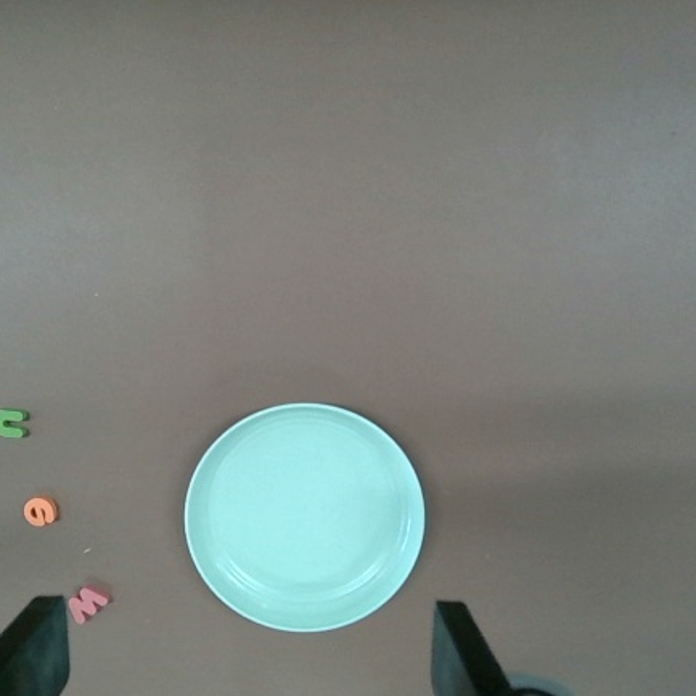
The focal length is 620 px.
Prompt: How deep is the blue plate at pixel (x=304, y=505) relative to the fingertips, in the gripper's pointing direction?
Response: About 36.4 centimetres.

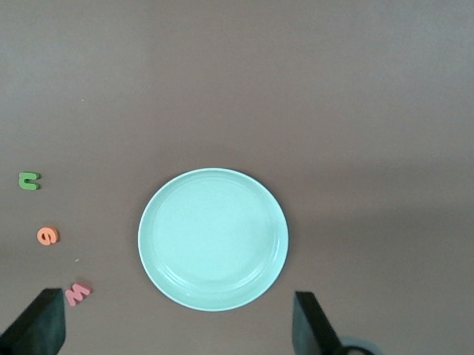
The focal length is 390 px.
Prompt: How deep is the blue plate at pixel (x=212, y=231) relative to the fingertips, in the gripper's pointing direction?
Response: About 36.4 centimetres.

